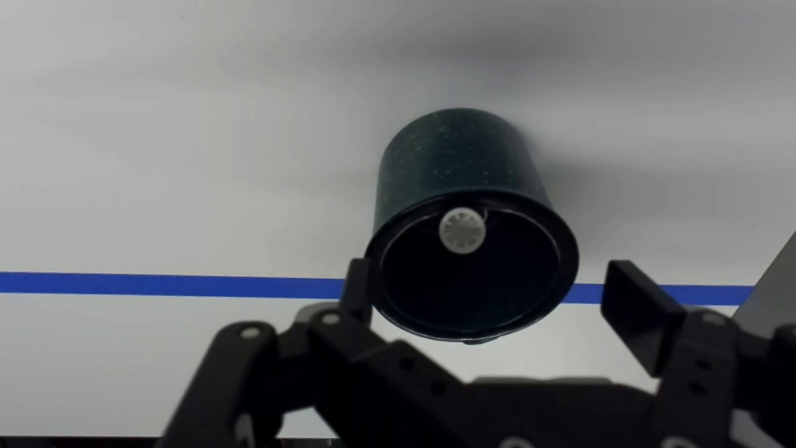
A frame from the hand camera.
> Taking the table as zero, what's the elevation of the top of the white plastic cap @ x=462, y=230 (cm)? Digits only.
10.7
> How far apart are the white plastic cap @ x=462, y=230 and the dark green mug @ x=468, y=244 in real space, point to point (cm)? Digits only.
0.6
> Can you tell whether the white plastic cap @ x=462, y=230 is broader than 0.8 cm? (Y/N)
Y
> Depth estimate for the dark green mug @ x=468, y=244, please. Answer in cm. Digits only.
18.6
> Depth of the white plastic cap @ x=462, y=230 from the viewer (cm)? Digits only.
18.6
